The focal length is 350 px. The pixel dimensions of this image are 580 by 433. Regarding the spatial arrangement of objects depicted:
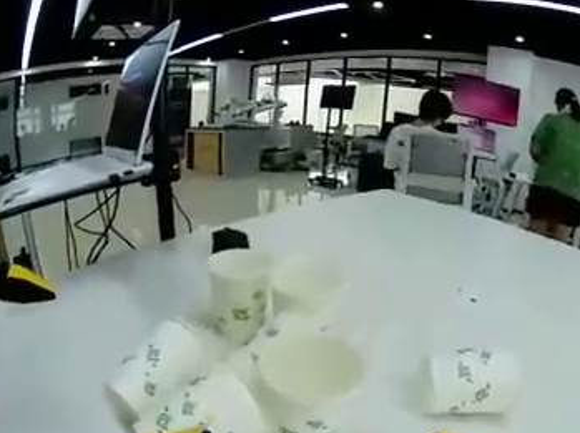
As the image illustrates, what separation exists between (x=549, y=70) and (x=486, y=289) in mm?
4978

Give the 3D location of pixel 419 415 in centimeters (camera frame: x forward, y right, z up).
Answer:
(25.8, 11.4, -17.5)

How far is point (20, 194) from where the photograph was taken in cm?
43.4

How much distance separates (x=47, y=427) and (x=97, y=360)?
10.2cm

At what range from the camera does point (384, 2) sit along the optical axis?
3.616 meters

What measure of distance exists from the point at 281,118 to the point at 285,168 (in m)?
0.928

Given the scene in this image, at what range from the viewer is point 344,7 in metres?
3.823

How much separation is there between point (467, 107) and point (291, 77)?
12.638 feet

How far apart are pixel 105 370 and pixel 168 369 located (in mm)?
116

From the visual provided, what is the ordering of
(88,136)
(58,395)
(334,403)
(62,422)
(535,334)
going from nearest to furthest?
(334,403) < (62,422) < (58,395) < (535,334) < (88,136)

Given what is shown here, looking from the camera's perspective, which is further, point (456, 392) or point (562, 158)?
point (562, 158)

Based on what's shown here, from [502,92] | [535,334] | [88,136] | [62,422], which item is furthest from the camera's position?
[88,136]

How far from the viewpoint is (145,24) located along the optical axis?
4.206 meters

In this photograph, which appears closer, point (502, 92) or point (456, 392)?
point (456, 392)

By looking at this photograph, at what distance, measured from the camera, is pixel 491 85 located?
245.2cm

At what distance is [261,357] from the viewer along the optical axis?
0.221m

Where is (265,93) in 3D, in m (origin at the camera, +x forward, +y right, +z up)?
(6.019, -0.466, 2.220)

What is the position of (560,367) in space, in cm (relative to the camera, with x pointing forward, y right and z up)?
(30.2, 33.0, -17.2)

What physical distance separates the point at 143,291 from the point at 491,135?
3012 millimetres

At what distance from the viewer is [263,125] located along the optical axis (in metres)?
5.146

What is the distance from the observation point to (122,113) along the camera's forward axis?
2.144 feet

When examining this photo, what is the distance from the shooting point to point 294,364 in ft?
0.717

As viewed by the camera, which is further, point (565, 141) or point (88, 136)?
point (88, 136)
